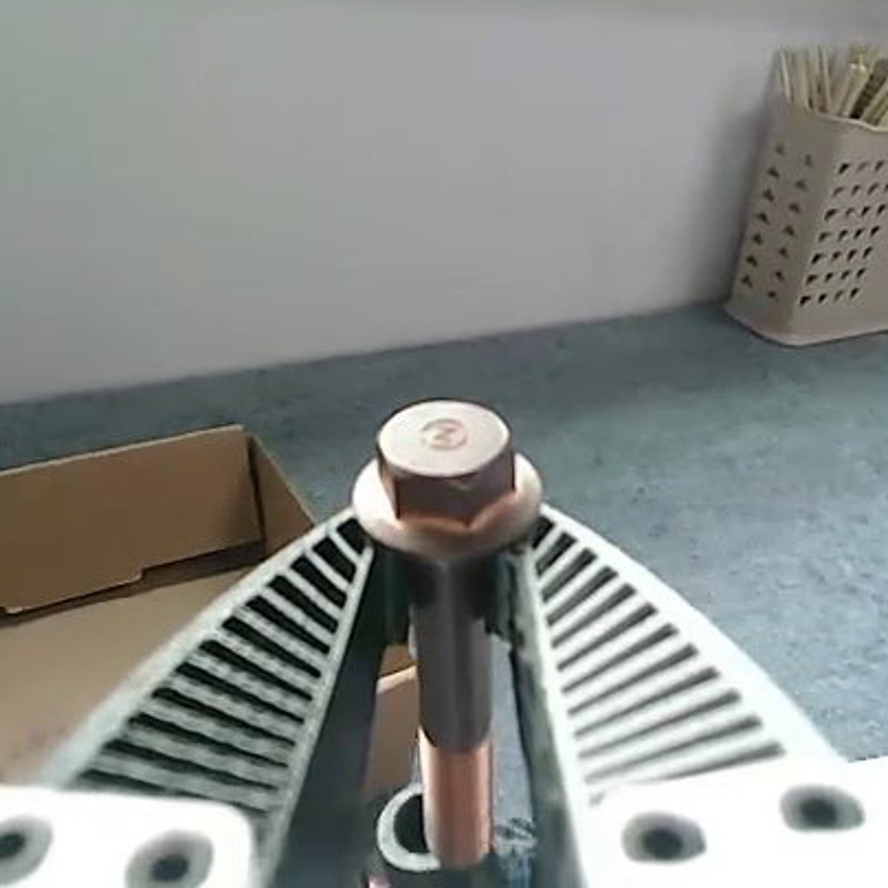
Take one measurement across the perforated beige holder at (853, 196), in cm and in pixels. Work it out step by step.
Real size ≈ 14.8 cm
Opposite edges: (825, 339), (870, 128)
Apparent size = sqrt((870 - 825)^2 + (339 - 128)^2) = 216 px
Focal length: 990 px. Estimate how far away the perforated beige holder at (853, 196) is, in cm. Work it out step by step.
Distance from the camera = focal length * real size / apparent size = 990 * 14.8 / 216 = 67.8 cm
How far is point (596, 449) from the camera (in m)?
0.53
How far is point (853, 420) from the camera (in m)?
0.60
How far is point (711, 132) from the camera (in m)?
0.65
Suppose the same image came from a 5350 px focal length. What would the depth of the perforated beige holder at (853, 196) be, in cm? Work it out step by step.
Distance from the camera = focal length * real size / apparent size = 5350 * 14.8 / 216 = 366.6 cm
